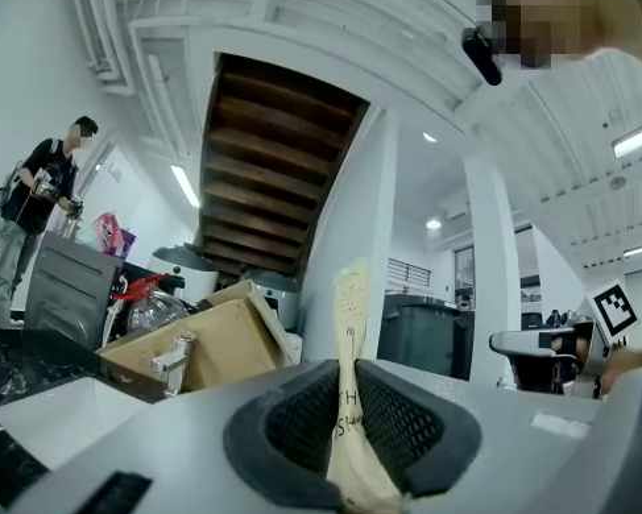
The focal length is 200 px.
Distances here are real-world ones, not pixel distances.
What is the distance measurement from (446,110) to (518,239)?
661.6 centimetres

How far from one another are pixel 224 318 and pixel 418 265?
5.844 metres

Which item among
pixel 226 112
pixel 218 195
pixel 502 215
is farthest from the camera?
pixel 218 195

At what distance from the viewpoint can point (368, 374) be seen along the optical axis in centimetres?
9.0

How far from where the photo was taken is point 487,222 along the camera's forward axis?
45.88 inches

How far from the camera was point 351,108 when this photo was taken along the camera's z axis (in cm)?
148.6

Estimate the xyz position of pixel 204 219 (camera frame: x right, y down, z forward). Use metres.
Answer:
(-1.383, -0.442, 2.233)

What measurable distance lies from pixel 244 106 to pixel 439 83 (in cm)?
166.6

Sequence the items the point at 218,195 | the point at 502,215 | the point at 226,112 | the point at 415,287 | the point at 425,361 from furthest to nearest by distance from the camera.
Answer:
the point at 415,287 > the point at 218,195 > the point at 226,112 > the point at 502,215 > the point at 425,361

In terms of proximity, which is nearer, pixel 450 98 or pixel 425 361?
pixel 425 361

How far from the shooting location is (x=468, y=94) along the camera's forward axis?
1111 mm

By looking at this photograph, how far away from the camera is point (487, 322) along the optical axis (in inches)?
38.82

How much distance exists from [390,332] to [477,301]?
69.6 centimetres

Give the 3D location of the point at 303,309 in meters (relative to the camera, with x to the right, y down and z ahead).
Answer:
(-0.210, 0.617, 2.333)

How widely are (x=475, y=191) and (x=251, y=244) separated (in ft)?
8.034

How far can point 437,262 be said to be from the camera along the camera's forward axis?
5659 millimetres

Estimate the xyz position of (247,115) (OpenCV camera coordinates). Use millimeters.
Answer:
(-672, -1224, 1507)

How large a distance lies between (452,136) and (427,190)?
2.853 meters

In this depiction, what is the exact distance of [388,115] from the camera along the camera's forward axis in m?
1.297

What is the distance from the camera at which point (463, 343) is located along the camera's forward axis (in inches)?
47.26

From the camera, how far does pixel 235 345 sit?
492 millimetres

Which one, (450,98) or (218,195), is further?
(218,195)

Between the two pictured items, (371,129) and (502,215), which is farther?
(371,129)
